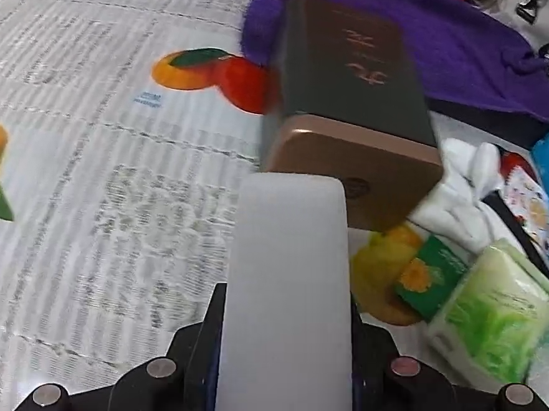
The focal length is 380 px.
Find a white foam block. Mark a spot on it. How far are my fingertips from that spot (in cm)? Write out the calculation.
Where the fingertips would meet: at (279, 297), depth ~ 13.1 cm
White foam block: at (285, 396), depth ~ 7.7 cm
Forward = object depth - fingertip depth = 7.7 - 13.1 = -5.4 cm
Right of the fingertips ~ 0.1 cm
Down from the fingertips ~ 0.9 cm
Straight-line distance = sqrt(forward**2 + right**2 + down**2) = sqrt((-5.4)**2 + 0.1**2 + 0.9**2) = 5.5 cm
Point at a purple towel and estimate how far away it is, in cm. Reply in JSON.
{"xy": [475, 61], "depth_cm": 36.1}
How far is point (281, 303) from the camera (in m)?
0.091
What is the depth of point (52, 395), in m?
0.063
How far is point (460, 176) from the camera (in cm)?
25.5
